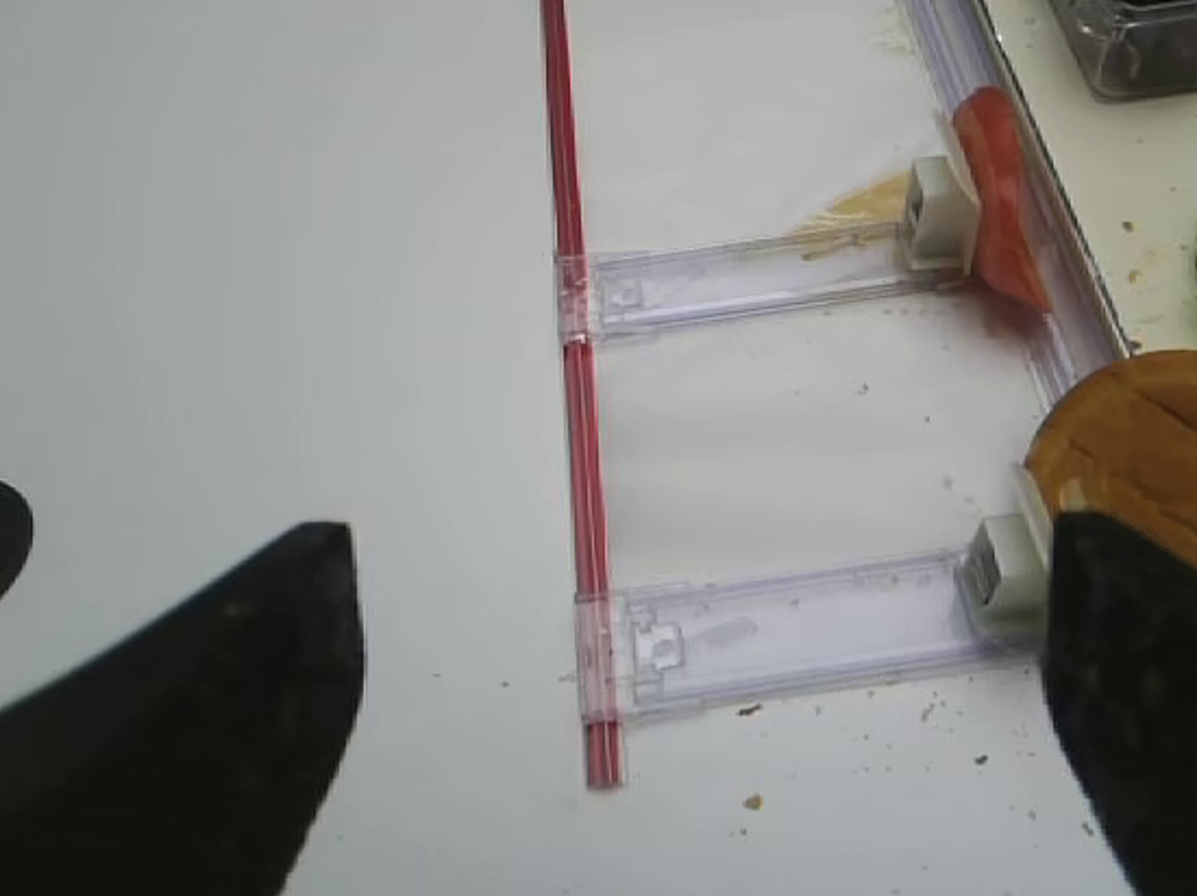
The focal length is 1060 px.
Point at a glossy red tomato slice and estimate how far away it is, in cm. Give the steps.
Pixel: (986, 125)
Edge pixels: (977, 91), (1013, 296)
Span in pixels = √((1013 − 977)² + (296 − 91)²) = 208 px
Physical span ≈ 6.8 cm
Distance from the camera = focal length × physical span / span in pixels = 1060 × 6.8 / 208 = 34.7 cm
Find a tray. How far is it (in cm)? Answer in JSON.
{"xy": [1132, 168], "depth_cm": 37.4}
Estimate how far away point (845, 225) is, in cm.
37.2
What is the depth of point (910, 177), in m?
0.343
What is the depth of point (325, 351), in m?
0.356
